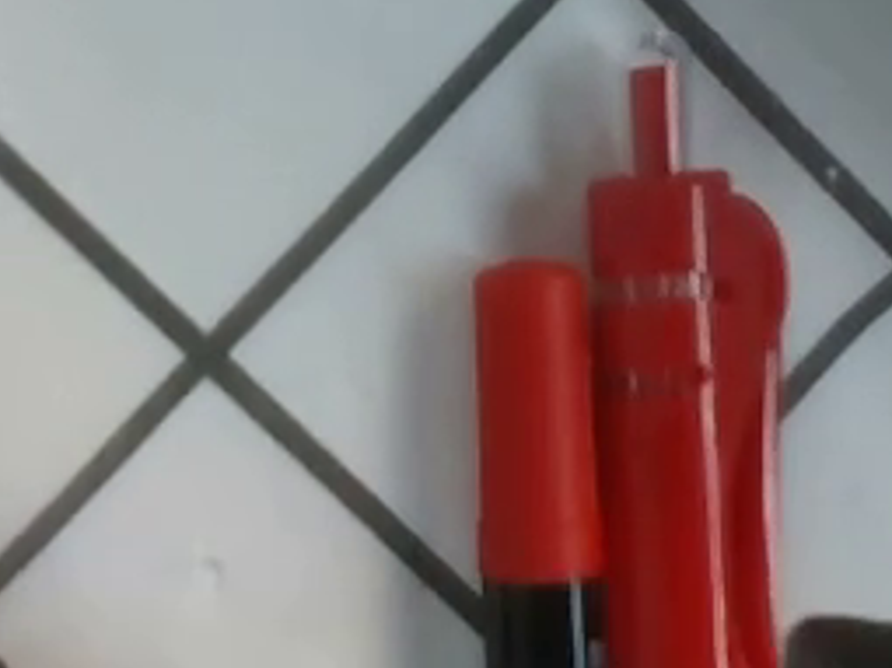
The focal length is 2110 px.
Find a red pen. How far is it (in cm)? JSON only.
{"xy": [687, 260], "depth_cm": 17.0}
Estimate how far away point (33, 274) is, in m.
0.171
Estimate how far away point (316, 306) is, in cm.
17.4
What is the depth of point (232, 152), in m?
0.172
